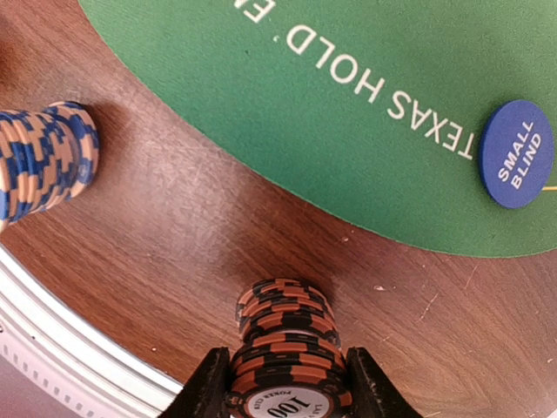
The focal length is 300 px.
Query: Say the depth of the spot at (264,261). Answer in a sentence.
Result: The camera is 12.0 cm from the spot at (264,261).
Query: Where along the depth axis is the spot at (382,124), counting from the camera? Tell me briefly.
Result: Depth: 10.0 cm.
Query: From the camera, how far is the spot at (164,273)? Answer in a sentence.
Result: I'd say 12.2 cm.
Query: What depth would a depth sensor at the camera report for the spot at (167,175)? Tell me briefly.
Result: About 10.8 cm from the camera.
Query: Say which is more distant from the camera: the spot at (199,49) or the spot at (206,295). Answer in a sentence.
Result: The spot at (206,295), it's more distant.
